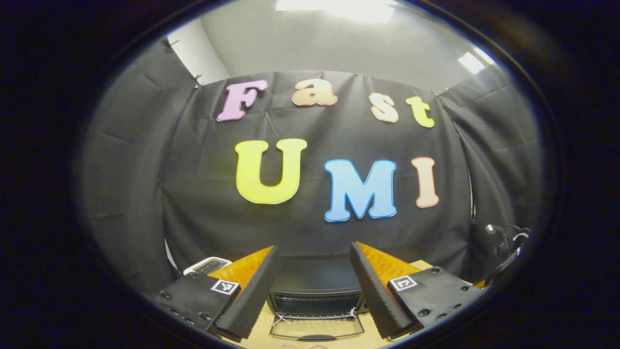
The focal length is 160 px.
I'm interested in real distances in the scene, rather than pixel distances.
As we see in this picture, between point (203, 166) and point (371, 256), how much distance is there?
875 millimetres

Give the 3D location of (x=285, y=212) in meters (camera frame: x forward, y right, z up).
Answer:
(0.682, -0.115, -0.183)

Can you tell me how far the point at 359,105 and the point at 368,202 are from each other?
2.117 feet

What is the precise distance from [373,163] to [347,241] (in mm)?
457

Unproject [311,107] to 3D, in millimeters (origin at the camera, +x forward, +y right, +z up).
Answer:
(807, 8, 451)

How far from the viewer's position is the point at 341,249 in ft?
2.163

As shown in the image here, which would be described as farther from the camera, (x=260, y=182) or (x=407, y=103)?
(x=407, y=103)

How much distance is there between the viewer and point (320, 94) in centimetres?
82.8

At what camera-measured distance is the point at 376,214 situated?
2.236ft

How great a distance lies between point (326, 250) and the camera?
65.9 centimetres

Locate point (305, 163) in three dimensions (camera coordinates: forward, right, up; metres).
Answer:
(0.740, -0.023, 0.074)

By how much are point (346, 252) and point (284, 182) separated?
0.487 meters

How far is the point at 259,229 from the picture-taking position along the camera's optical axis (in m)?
0.664

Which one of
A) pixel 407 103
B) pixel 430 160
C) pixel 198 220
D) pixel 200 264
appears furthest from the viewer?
pixel 407 103

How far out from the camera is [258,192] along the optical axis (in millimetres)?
685

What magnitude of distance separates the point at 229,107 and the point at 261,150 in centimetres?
44.7

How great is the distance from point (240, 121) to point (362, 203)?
0.833m

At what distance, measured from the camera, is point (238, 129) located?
2.527 ft

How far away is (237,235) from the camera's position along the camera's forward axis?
65.0 centimetres

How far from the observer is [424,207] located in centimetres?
68.6

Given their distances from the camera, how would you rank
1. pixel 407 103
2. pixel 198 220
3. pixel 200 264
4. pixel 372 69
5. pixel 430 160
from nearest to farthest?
pixel 200 264, pixel 198 220, pixel 430 160, pixel 407 103, pixel 372 69

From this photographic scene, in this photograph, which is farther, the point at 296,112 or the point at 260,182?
the point at 296,112
